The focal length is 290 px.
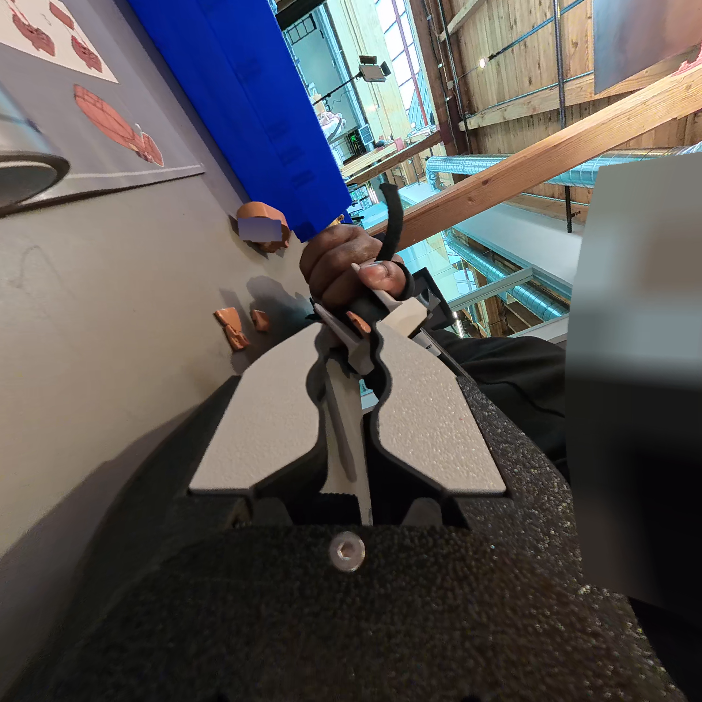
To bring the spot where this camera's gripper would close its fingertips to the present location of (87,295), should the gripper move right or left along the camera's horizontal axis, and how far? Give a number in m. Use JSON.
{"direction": "left", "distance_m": 0.098}

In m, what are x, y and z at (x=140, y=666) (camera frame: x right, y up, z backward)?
(-0.027, -0.040, -0.038)

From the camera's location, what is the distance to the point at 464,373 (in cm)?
27.1

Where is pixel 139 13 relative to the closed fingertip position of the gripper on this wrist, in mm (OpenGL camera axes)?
(-172, 265, -98)

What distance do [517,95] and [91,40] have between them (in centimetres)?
537.8

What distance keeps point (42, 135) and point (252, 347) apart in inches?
5.58

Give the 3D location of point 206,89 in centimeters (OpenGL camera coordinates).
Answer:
(-13.2, 23.9, -27.0)

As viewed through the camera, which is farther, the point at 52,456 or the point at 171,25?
the point at 171,25

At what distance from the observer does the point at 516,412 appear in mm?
327

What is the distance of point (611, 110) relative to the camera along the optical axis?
5.084ft

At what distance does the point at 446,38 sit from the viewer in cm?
450.9

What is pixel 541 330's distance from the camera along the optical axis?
2.437 metres

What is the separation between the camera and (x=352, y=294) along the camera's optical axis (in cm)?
22.4

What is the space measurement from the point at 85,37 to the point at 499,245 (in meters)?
4.386

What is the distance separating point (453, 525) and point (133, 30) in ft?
1.243

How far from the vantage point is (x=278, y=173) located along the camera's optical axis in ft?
1.020

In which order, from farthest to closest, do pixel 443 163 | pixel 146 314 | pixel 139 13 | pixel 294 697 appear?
pixel 443 163, pixel 139 13, pixel 146 314, pixel 294 697

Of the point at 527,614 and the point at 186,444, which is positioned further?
the point at 186,444

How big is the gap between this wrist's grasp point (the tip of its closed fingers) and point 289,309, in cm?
17.9

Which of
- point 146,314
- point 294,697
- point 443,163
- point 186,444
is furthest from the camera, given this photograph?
point 443,163

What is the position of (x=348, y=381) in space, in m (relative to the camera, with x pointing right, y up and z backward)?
(-0.003, -0.043, -0.419)

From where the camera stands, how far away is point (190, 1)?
0.235 meters

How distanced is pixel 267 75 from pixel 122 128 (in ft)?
0.536

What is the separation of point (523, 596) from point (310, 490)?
0.048 metres

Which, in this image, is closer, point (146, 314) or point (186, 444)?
point (186, 444)

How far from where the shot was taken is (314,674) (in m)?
0.037

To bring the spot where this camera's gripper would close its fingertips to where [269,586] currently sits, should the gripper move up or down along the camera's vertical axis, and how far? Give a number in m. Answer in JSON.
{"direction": "down", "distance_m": 0.047}
